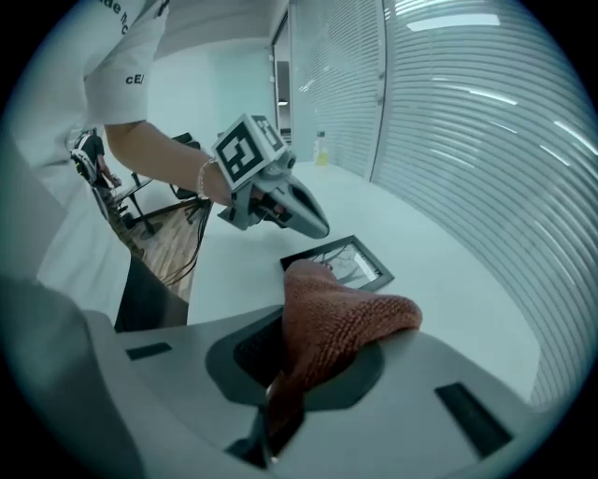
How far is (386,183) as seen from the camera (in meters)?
0.513

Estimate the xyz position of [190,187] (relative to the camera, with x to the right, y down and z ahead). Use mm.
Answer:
(-171, -78, 181)

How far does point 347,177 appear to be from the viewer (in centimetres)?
59.7

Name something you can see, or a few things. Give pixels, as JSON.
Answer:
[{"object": "cloth", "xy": [341, 323]}]

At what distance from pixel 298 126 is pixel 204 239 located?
128.9 centimetres

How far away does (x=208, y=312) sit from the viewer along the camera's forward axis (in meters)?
0.171

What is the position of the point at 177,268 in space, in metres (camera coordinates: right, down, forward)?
(-1.190, 0.296, 1.113)

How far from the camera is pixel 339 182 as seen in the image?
1.756ft

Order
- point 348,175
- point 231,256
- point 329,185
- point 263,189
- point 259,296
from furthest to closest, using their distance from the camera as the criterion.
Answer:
point 348,175 > point 329,185 > point 231,256 > point 259,296 > point 263,189

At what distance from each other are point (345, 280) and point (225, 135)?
0.251 metres

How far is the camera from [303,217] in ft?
0.593

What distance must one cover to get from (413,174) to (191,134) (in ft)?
8.727

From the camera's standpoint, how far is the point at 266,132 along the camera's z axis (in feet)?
0.472

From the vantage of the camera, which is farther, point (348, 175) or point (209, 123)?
point (209, 123)

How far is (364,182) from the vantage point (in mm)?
549

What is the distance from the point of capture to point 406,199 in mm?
439

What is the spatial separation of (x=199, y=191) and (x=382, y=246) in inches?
13.55

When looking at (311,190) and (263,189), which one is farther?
(311,190)
